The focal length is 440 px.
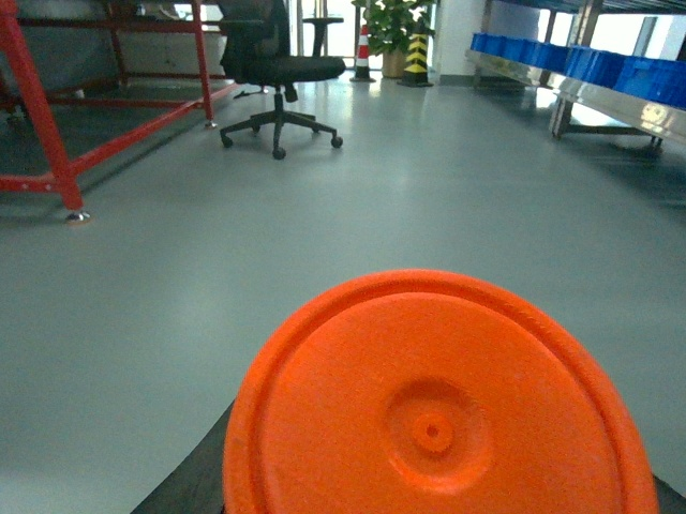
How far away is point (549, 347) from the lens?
2.75 inches

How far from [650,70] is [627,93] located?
127mm

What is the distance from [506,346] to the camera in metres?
0.07

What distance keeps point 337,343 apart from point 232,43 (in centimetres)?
232.3

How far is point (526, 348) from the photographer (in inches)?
2.76

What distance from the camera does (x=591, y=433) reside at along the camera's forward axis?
0.219 feet

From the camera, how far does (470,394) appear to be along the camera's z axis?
71 millimetres

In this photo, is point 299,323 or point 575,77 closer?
point 299,323

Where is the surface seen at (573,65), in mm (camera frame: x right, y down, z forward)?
(1147, -1040, 2205)

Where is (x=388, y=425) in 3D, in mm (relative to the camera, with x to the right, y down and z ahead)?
(6, 27, 72)

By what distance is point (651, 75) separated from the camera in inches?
65.57

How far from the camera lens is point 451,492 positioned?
6.9 centimetres

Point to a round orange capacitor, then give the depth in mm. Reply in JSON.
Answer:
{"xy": [440, 418], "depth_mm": 72}

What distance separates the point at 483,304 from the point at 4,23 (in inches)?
61.24

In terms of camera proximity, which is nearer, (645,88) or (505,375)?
(505,375)

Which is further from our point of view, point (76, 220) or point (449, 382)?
point (76, 220)

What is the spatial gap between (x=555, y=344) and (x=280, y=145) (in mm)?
2415

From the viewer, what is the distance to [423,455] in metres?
0.07
